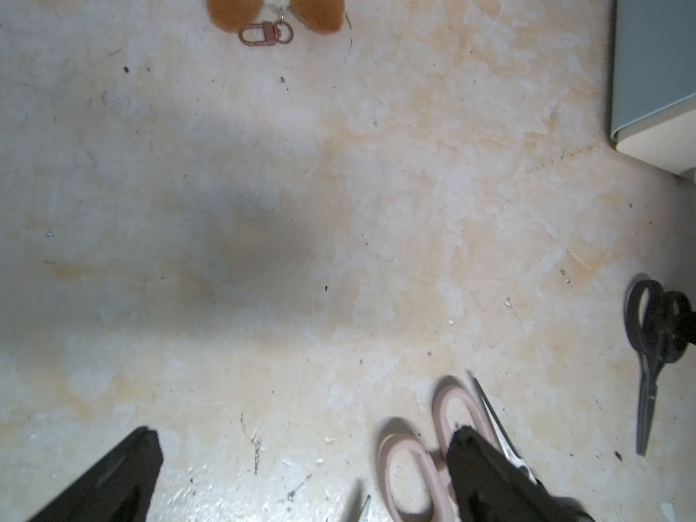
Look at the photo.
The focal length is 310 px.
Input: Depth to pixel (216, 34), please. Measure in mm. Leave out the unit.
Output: 167
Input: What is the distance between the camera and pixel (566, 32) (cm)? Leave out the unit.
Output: 26.2
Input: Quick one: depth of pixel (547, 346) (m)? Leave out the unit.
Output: 0.223
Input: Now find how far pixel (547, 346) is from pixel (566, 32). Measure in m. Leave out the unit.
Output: 0.226
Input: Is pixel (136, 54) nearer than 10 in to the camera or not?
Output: yes
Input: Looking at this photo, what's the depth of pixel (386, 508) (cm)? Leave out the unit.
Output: 17.2
